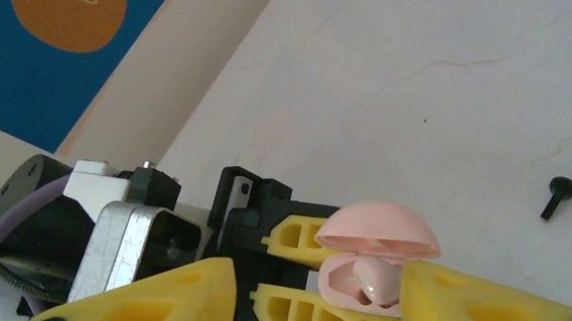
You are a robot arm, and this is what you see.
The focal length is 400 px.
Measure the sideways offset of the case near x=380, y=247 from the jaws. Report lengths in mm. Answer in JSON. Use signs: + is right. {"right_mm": 24}
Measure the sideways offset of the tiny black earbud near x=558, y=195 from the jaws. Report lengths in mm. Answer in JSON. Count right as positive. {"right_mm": 164}
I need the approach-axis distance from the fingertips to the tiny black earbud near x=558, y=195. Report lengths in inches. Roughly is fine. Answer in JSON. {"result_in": 6}
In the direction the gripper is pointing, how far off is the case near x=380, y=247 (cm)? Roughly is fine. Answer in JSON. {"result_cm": 5}
